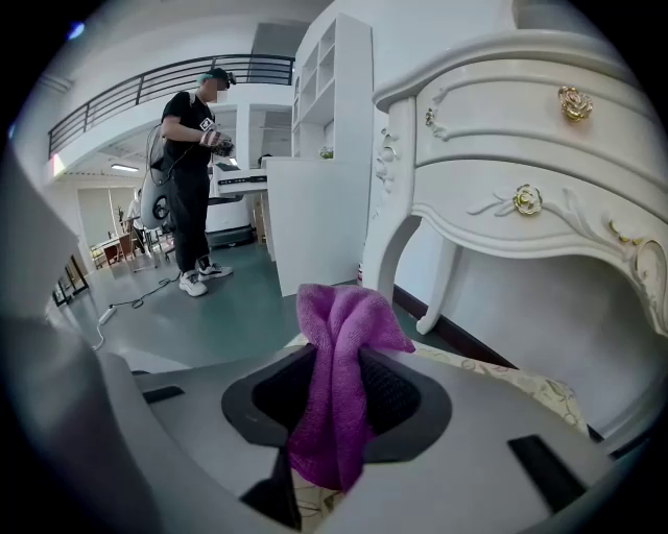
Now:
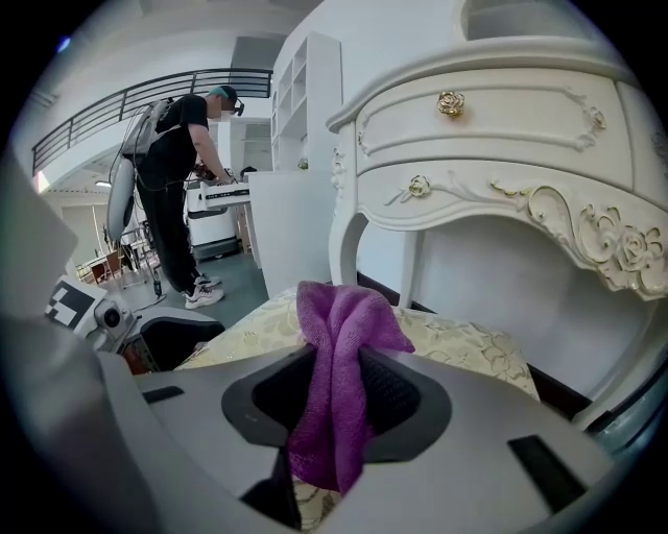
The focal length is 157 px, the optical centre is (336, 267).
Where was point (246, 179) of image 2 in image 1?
[264, 165]
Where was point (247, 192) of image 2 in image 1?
[265, 179]
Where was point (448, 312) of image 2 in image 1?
[476, 330]
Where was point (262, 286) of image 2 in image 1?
[275, 280]
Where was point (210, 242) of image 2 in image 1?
[224, 229]
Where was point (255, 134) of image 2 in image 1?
[275, 121]
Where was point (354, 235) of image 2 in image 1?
[400, 240]
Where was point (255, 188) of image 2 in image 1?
[273, 174]
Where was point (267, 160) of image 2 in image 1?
[287, 148]
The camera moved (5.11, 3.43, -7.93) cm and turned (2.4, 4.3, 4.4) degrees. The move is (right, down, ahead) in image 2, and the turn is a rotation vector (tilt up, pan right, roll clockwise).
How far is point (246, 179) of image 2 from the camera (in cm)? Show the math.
In image 1: (264, 165)
Lens distortion: too large to triangulate
Depth by eye: about 73.3 cm
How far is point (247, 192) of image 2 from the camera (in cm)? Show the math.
In image 1: (265, 179)
Lens distortion: too large to triangulate
Depth by eye: about 73.7 cm
